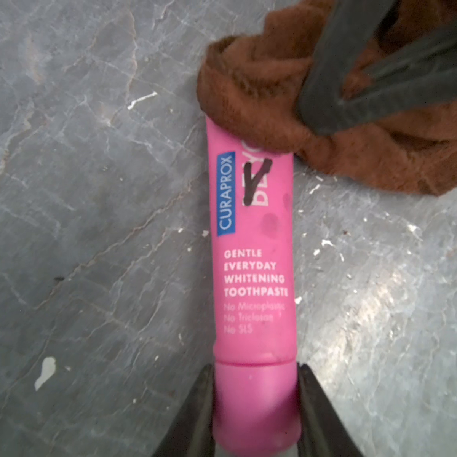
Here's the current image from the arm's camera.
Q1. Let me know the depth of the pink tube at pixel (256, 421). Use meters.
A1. 0.076 m

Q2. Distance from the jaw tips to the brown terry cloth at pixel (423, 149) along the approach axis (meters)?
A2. 0.054 m

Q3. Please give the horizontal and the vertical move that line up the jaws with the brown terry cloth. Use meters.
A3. Right 0.075 m; up 0.067 m

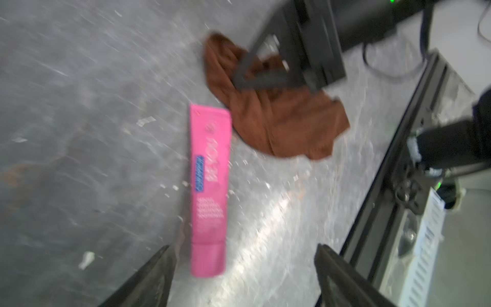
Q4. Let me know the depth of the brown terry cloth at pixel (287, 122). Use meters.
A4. 0.209 m

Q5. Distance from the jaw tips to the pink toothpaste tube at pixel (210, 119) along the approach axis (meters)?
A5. 0.113 m

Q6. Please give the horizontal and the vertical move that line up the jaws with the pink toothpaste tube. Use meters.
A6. Left 0.035 m; up 0.037 m

